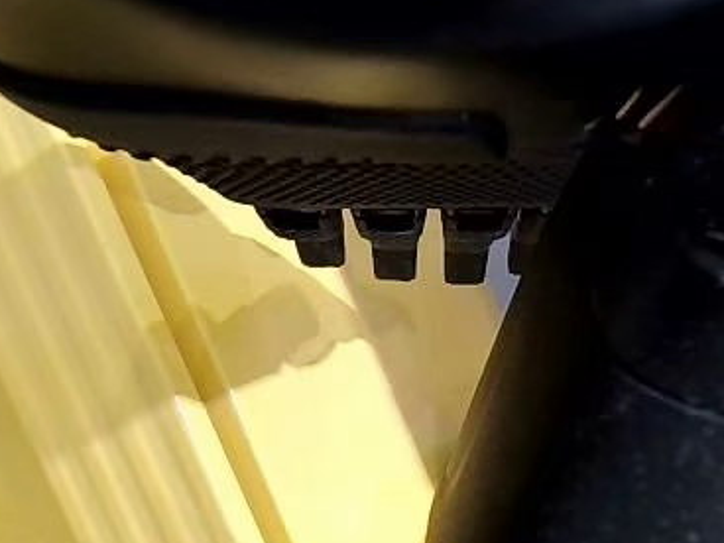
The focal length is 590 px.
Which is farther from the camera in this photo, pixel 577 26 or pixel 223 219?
pixel 223 219

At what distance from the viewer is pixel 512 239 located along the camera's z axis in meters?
0.137

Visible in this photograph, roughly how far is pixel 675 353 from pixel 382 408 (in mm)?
173

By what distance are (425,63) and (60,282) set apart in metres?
0.120

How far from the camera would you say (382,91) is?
0.056 m

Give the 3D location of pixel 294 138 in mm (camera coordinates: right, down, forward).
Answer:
(-7, -14, 65)

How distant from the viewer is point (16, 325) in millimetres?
149

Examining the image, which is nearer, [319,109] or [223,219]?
[319,109]

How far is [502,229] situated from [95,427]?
0.106 meters

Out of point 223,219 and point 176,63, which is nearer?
point 176,63

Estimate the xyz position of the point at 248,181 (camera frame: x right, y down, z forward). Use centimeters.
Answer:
(-1.5, -1.2, 8.6)

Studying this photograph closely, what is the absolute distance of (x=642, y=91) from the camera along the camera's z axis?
0.052 meters

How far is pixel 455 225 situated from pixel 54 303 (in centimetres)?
9.3

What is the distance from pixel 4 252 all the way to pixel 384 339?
0.128m

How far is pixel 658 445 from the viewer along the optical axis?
0.055m

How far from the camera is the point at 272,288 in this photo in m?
0.187

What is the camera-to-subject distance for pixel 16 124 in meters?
0.143

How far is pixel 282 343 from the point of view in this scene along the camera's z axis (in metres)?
0.179

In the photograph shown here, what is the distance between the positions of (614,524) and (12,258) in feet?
0.457

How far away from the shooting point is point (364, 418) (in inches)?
8.20

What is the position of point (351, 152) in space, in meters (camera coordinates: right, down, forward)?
(-0.001, -0.013, 0.067)
